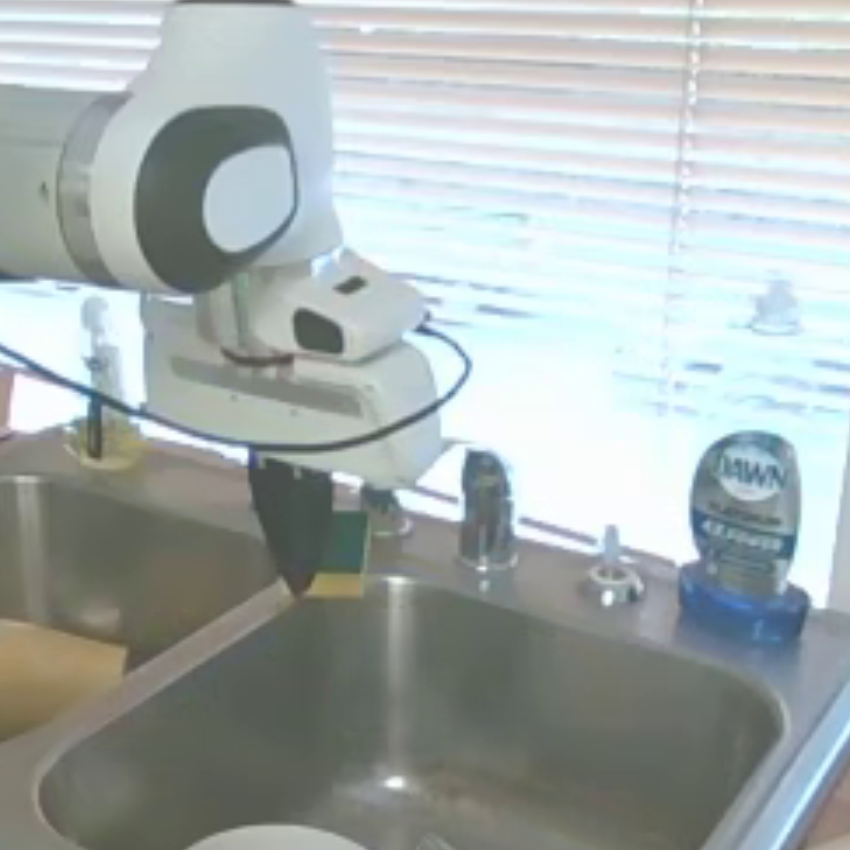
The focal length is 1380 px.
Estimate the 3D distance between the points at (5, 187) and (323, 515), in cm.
27.8
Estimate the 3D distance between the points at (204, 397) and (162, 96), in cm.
21.9
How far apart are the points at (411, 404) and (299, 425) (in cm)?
7.6
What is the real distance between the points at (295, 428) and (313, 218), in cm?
12.1
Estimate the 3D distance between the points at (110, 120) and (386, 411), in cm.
20.3
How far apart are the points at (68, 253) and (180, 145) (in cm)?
8.0
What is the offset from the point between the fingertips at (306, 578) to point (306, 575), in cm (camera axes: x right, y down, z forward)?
0.0, -0.3, -1.9
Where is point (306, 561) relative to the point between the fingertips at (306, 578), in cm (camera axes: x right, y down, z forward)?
0.0, -1.1, -2.5
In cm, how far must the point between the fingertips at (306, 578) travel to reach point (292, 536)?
3.9
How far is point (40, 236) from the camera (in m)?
0.658
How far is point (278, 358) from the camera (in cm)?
75.9
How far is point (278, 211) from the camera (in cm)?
66.7
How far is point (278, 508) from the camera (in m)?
0.833
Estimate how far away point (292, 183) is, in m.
0.674
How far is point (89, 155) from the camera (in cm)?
62.9
